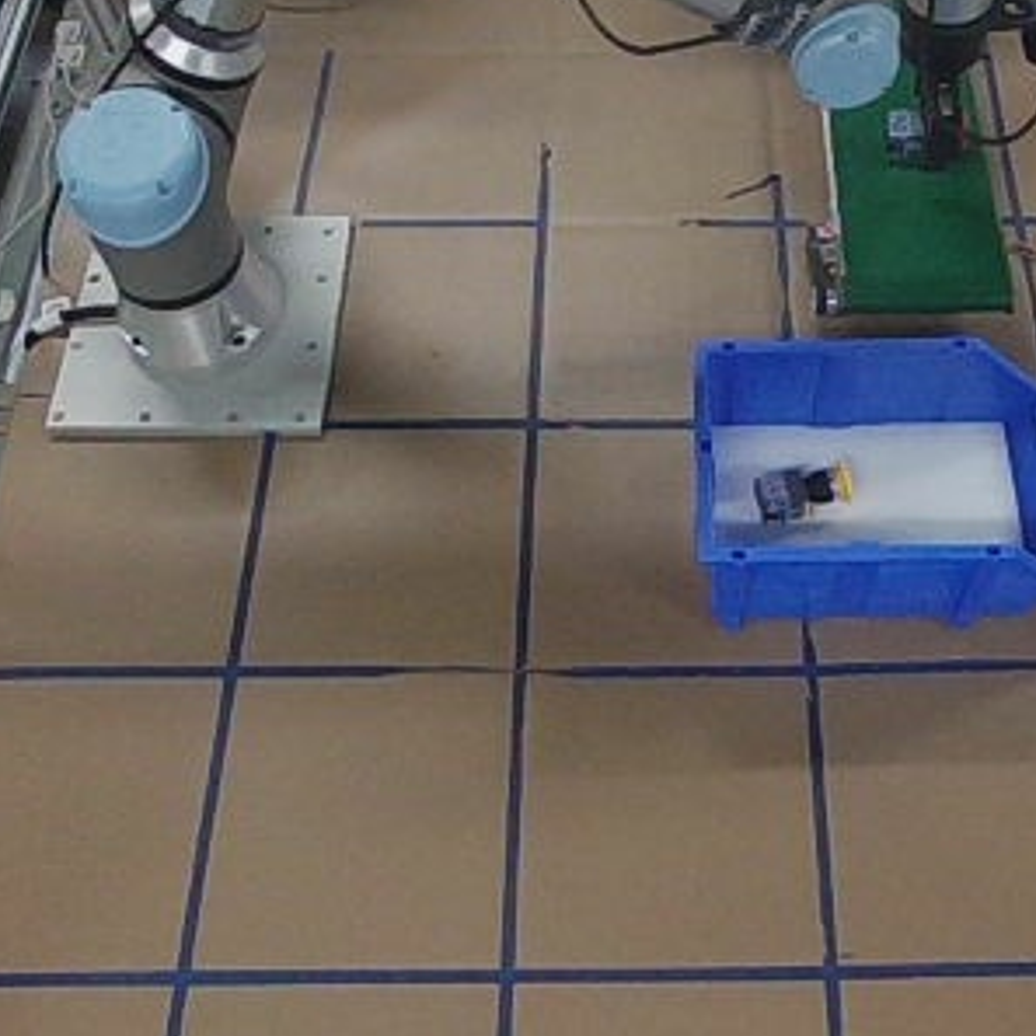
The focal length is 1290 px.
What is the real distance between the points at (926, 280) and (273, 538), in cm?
62.6
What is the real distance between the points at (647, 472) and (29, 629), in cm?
54.1
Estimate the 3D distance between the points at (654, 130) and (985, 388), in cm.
48.1
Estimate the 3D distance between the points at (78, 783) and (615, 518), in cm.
48.4
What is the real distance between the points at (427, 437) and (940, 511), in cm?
46.3
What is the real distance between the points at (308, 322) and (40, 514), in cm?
29.4
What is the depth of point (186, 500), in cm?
114.7
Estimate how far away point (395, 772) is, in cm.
102.4
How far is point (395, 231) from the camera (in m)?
1.296
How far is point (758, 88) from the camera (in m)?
1.390
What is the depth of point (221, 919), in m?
0.969
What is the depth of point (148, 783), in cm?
101.8
